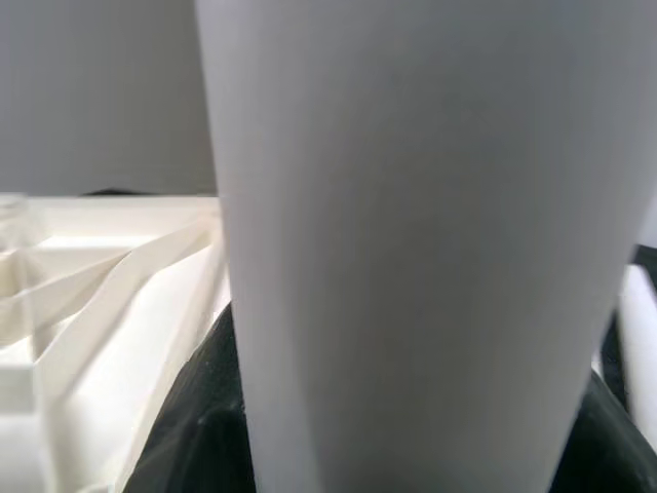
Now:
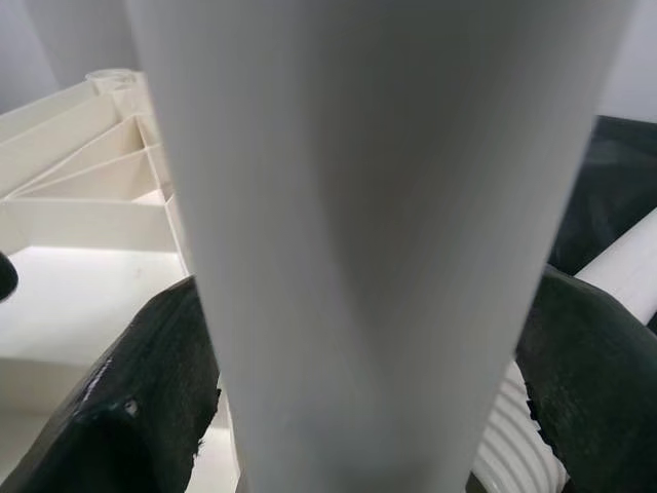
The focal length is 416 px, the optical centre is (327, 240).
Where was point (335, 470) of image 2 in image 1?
out of view
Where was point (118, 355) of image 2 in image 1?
on the gripper
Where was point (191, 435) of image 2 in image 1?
on the gripper
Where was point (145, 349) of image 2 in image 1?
on the gripper
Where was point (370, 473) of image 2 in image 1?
out of view
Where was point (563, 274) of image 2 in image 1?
on the gripper
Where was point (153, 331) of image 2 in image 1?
on the gripper
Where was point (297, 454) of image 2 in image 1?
out of view
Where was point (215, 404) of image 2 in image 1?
on the gripper
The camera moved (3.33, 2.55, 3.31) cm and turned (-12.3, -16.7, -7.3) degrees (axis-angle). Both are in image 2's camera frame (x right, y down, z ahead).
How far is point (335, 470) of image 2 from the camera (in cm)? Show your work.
In image 1: out of view, so can't triangulate
Depth by eye ≈ 6.3 cm
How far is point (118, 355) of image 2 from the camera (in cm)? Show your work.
In image 1: it moves with the camera, so can't triangulate
Depth by eye ≈ 6.2 cm
